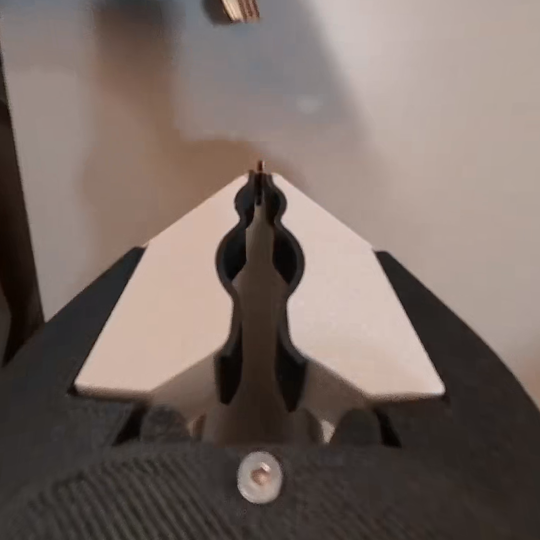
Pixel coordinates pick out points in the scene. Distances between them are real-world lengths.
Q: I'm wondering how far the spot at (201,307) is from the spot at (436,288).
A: 94 mm.
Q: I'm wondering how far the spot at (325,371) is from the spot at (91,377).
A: 40 mm.
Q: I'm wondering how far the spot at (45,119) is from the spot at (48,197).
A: 51 mm.
